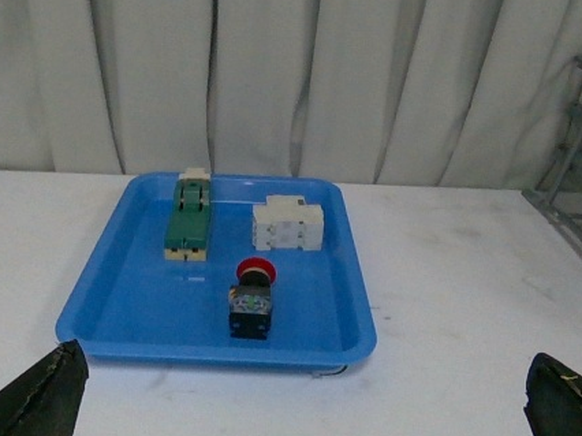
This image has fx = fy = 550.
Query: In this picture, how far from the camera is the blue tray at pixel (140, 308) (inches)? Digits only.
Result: 19.8
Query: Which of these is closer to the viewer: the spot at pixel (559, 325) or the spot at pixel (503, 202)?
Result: spot at pixel (559, 325)
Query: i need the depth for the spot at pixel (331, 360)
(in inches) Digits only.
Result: 16.9
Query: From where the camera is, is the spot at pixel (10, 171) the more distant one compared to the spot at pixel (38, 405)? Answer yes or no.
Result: yes
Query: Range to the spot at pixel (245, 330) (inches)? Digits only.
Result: 18.5
